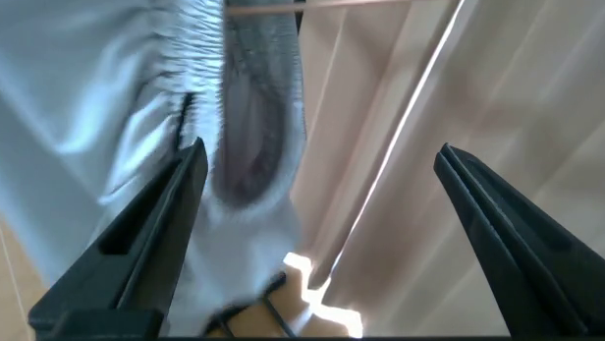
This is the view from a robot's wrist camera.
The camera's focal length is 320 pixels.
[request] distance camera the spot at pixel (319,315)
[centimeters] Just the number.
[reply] 98.1
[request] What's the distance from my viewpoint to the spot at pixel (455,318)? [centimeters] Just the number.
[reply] 73.3
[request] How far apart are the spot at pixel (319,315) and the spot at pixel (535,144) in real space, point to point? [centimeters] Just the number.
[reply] 76.6
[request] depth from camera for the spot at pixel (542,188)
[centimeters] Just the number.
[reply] 48.5
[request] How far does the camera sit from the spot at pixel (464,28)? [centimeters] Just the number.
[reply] 45.6
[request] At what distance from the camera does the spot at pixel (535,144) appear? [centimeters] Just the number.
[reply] 46.5
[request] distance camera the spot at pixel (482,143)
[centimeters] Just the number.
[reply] 51.5
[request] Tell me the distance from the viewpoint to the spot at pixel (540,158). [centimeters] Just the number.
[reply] 46.8
